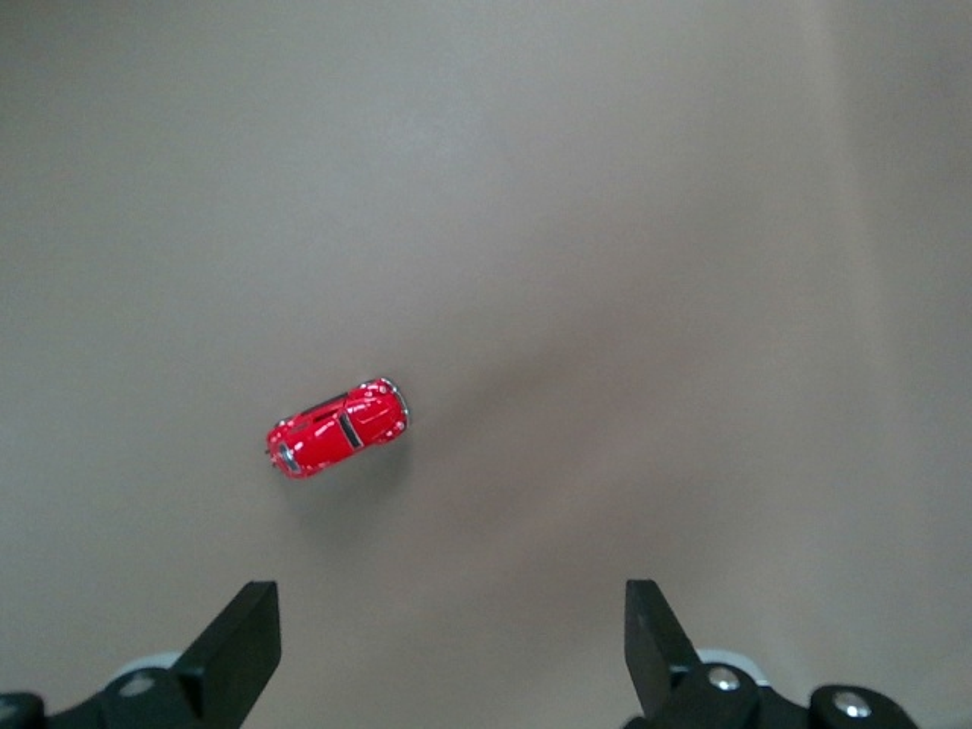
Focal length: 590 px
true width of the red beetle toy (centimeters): 4.3
